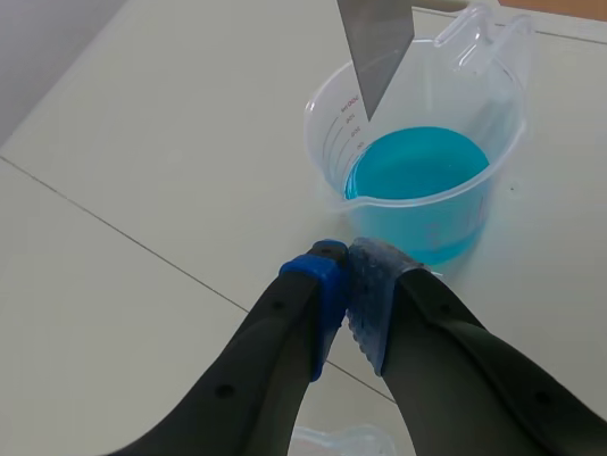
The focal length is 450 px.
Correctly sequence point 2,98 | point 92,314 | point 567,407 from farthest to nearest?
point 2,98 → point 92,314 → point 567,407

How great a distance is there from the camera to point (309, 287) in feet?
0.330

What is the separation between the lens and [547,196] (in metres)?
0.251

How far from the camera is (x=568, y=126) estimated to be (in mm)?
267

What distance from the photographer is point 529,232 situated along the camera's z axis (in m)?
0.245

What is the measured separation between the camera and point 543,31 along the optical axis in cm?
30.4

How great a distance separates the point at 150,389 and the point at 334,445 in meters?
0.121

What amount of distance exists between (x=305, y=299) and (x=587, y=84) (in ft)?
0.890

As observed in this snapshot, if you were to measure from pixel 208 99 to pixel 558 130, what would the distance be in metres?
0.260

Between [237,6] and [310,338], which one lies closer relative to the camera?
[310,338]

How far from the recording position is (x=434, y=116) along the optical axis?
25.3 cm

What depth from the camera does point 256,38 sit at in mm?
392

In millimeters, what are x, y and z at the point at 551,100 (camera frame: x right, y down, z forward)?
(155, -80, 278)

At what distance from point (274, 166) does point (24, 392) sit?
23.1 cm

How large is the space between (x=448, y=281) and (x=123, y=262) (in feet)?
0.739

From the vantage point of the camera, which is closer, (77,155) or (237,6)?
(77,155)

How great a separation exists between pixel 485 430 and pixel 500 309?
0.586 ft

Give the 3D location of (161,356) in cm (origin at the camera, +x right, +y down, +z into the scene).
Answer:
(-9.0, 8.2, 28.1)

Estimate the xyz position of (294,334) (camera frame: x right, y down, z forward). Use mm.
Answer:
(-2, 21, 88)

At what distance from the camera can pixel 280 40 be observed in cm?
38.2

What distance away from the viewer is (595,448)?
0.183 ft

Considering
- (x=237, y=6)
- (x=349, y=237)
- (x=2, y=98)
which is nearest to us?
(x=349, y=237)

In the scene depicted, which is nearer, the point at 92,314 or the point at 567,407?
the point at 567,407
